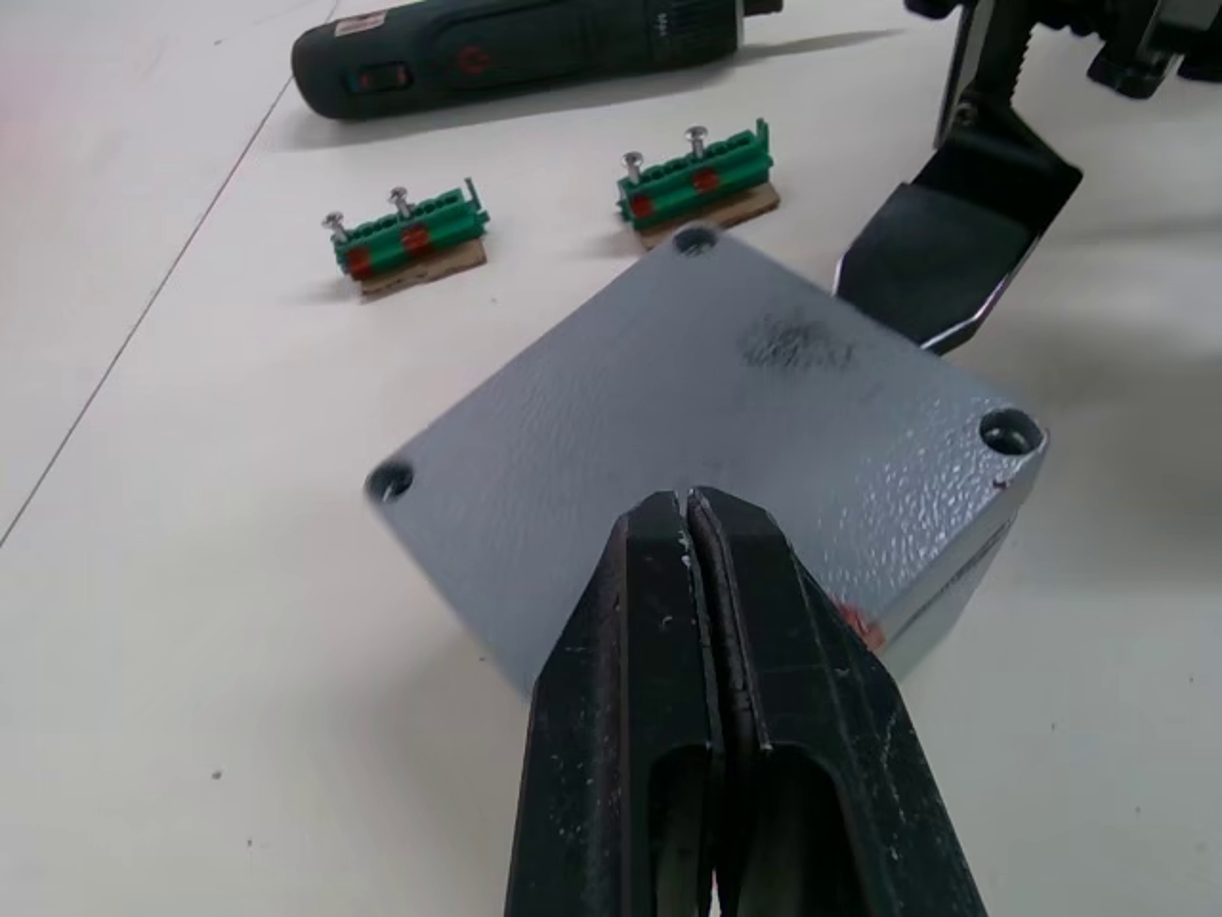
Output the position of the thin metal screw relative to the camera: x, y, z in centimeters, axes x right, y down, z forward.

-8.5, -7.2, 22.8

